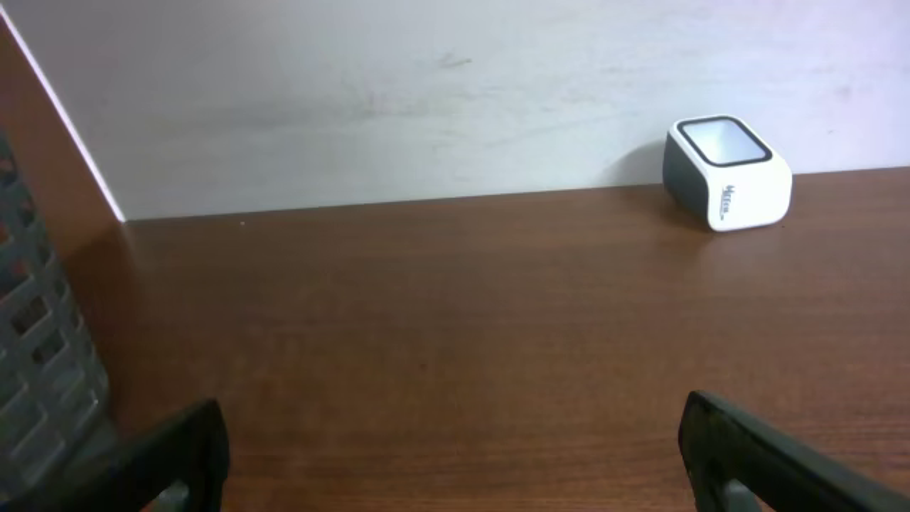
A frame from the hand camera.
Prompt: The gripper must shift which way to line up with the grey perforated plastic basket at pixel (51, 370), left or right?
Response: left

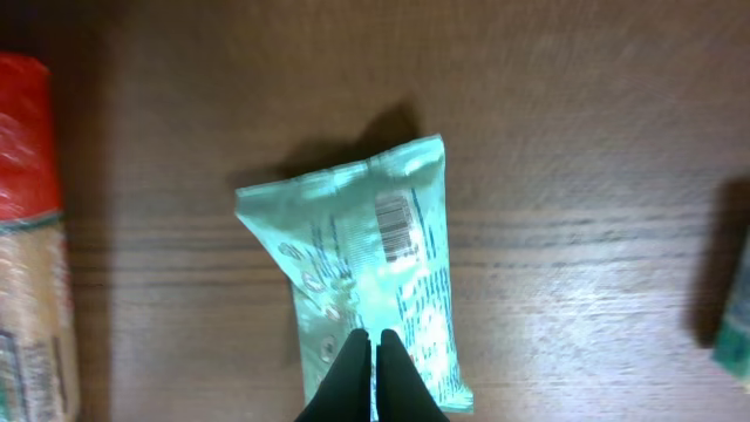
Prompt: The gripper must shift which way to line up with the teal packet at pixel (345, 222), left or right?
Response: left

